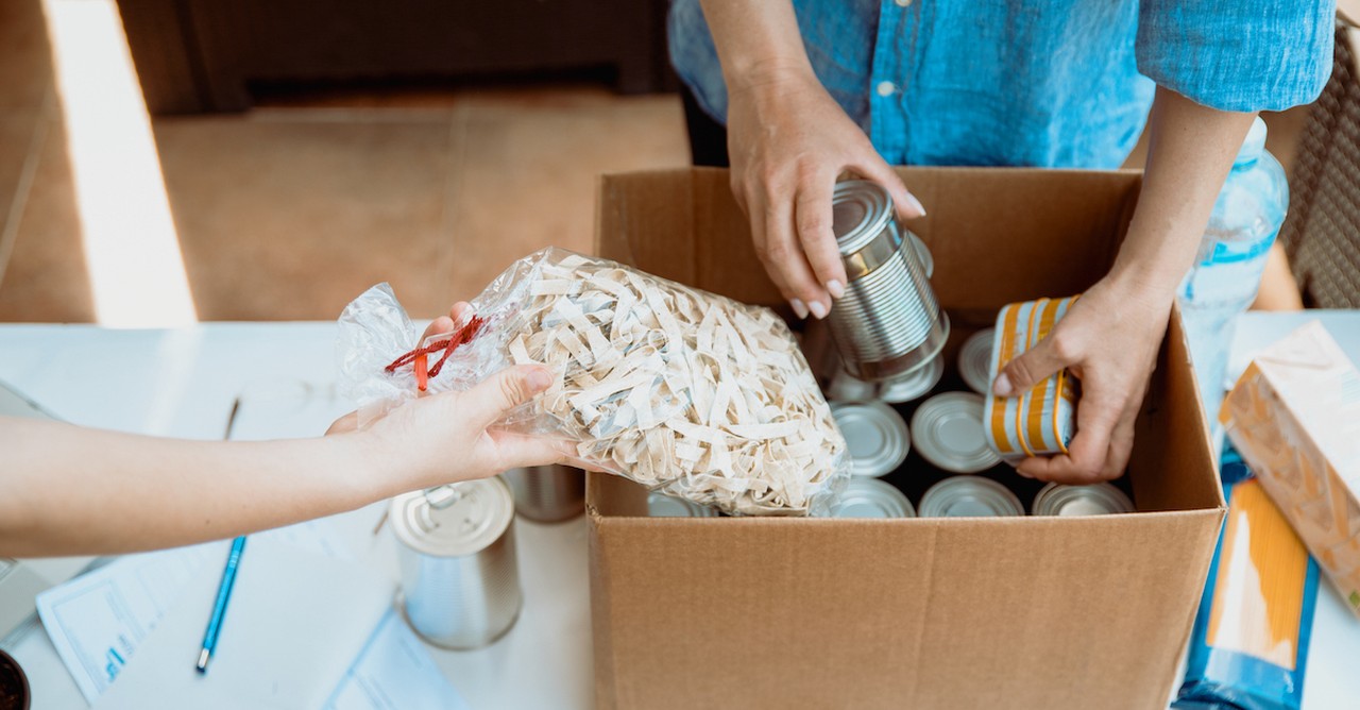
How far does the blue pen at (221, 603) lie from the point of view of this shot in m? Format: JSON
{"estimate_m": 0.935}
How far does point (898, 604) lie from the point of view of this shot in m? Format: JSON
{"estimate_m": 0.805}
Tell me how far into the scene the clear plastic wrap at (630, 379) sits, measured from the camera. Give it in m. Format: JSON
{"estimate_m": 0.787}
Is the printed paper form at (140, 602) less than 0.6 meters away from where the picture was taken? Format: JSON
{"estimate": false}
I'm wondering how far point (898, 604) is from the canned food at (882, 290). Give it in m. Format: JSON
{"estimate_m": 0.187}
Going by depth from the camera, is the plastic water bottle at (1231, 260) the nearer one relative to point (1051, 564)? Format: JSON
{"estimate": false}
